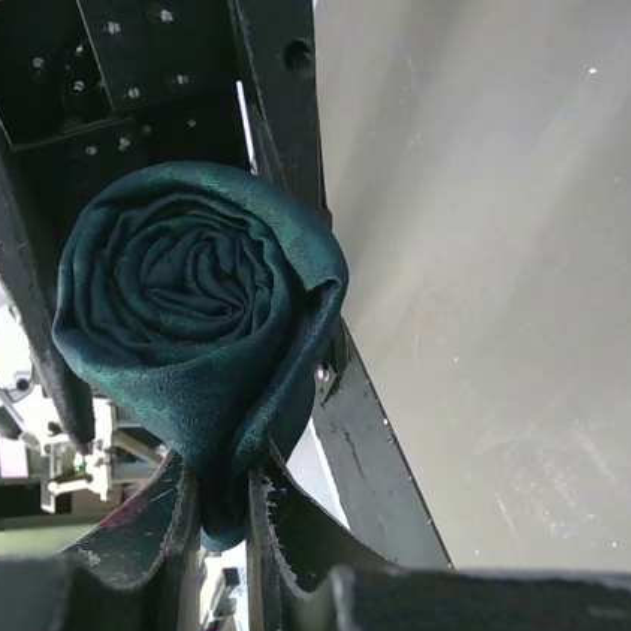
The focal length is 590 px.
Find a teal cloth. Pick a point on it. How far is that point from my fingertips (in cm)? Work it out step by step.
Where the fingertips would meet: at (228, 443), depth: about 14.9 cm
Teal cloth: at (202, 283), depth: about 13.7 cm
Forward = object depth - fingertip depth = 13.7 - 14.9 = -1.2 cm
Right of the fingertips: about -0.6 cm
Down from the fingertips: about -3.9 cm
Distance = sqrt(forward^2 + right^2 + down^2) = sqrt((-1.2)^2 + (-0.6)^2 + (-3.9)^2) = 4.1 cm
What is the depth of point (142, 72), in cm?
16.9
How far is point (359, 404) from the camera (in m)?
0.53
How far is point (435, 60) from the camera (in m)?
0.42
